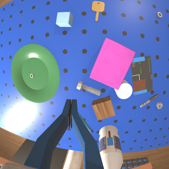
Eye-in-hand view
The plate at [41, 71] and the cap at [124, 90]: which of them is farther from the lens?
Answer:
the plate
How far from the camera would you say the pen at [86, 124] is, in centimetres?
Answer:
about 25.0 centimetres
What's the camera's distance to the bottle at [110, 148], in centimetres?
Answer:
about 17.8 centimetres
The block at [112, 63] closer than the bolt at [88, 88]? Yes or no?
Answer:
yes
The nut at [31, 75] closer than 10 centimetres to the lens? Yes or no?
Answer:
no
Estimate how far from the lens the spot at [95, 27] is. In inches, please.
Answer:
about 7.3 inches
